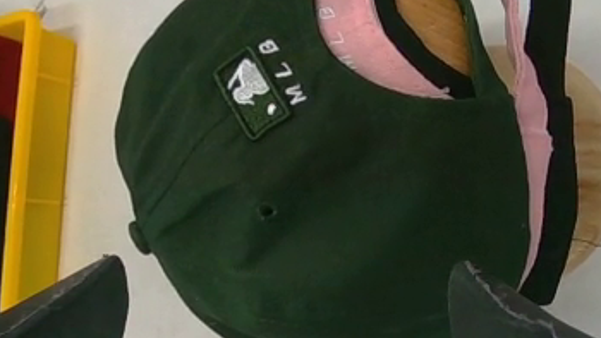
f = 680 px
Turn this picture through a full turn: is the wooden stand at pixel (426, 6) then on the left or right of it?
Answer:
Right.
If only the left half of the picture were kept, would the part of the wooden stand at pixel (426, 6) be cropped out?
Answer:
Yes.
